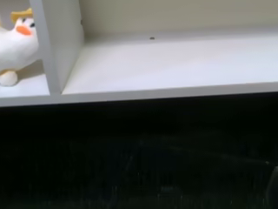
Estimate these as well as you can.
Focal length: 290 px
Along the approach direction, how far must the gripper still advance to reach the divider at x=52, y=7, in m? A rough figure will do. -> 0.23 meters
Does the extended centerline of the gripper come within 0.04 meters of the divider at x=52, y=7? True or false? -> False
